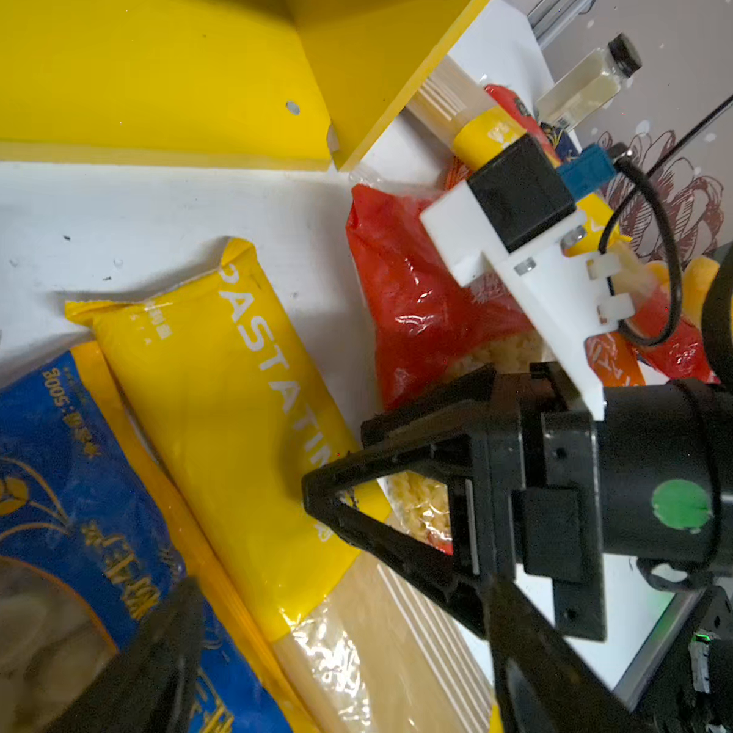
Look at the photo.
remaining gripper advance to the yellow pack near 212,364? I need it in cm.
Depth-wise, along the approach, the yellow pack near 212,364 lies in front of the fingers by 9.5 centimeters.
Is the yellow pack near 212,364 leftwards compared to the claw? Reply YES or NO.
YES.
